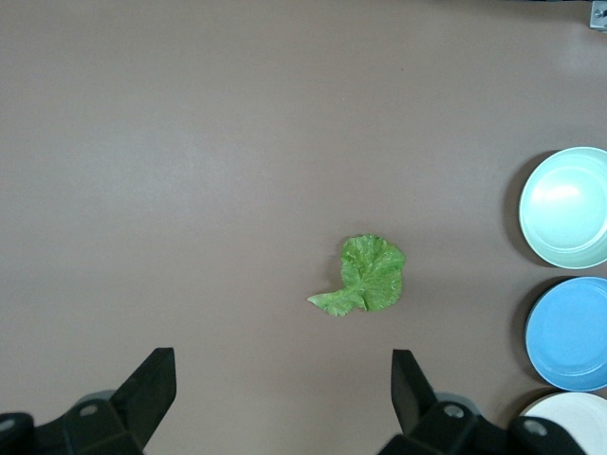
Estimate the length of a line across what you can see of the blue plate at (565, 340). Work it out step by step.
Real size ≈ 18.6 cm
Opposite edges: (566, 282), (566, 389)
Size in the image = 389 - 282 = 107 px
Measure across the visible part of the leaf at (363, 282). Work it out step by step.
Real size ≈ 14.4 cm
Opposite edges: (342, 315), (389, 243)
Size in the image = sqrt((389 - 342)^2 + (315 - 243)^2) = 86 px
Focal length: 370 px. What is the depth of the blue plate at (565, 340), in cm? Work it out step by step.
Distance from the camera = focal length * real size / size in the image = 370 * 18.6 / 107 = 64.3 cm
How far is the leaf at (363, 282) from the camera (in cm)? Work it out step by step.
Distance from the camera = focal length * real size / size in the image = 370 * 14.4 / 86 = 62.0 cm
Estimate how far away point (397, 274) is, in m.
0.612
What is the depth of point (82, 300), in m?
0.608
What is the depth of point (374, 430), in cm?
63.9
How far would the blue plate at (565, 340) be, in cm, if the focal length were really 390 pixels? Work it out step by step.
Distance from the camera = focal length * real size / size in the image = 390 * 18.6 / 107 = 67.8 cm
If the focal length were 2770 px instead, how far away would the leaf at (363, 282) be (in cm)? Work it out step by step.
Distance from the camera = focal length * real size / size in the image = 2770 * 14.4 / 86 = 463.8 cm
